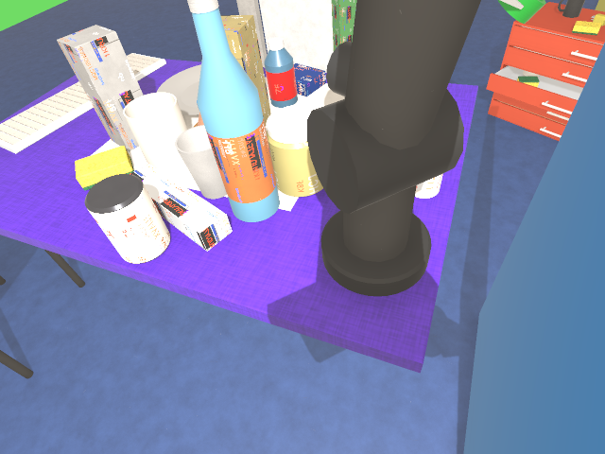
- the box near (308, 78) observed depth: 813 mm
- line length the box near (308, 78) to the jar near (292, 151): 350 mm
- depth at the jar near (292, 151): 535 mm
